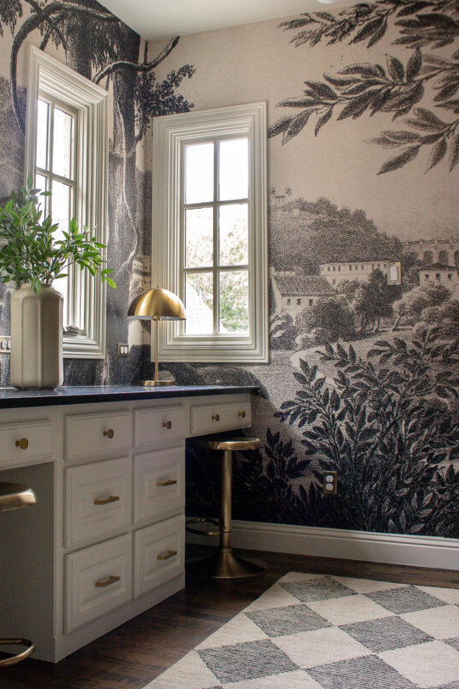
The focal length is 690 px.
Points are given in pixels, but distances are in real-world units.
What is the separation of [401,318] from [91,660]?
2.09m

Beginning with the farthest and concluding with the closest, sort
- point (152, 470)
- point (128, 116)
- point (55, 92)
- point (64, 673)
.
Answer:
point (128, 116) > point (55, 92) > point (152, 470) > point (64, 673)

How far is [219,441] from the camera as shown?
3.18 meters

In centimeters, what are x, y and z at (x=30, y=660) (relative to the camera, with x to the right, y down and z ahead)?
(-61, 97, 215)

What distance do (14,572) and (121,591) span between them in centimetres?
45

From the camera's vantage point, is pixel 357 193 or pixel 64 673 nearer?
pixel 64 673

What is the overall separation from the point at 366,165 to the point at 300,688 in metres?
2.46

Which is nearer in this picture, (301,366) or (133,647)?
(133,647)

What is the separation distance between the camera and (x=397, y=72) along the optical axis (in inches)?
136

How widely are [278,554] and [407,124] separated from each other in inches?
88.2

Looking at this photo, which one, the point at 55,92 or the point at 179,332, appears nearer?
the point at 55,92

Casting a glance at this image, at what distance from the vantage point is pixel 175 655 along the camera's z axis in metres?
2.22

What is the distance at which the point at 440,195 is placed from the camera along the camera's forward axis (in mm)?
3368

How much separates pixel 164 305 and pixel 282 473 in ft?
3.46

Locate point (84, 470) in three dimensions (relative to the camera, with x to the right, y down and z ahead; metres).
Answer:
(-0.47, 0.41, 2.26)

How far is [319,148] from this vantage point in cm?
360

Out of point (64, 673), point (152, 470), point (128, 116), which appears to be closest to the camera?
point (64, 673)

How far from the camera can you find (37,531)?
84.3 inches

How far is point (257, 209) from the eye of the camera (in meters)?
3.72

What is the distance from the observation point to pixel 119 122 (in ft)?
12.2

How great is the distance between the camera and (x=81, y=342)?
334 centimetres

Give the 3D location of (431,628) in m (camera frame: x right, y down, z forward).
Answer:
(0.70, 0.98, 2.49)

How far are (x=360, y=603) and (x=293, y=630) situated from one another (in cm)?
41
